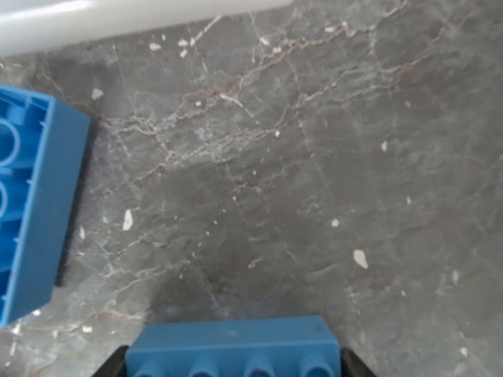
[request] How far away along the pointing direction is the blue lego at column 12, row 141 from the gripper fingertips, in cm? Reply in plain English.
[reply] I'd say 2.7cm.
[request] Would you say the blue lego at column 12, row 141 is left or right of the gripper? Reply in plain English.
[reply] Easy: left.
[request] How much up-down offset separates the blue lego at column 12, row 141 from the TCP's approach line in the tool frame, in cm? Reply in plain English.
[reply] About 6.3cm up.
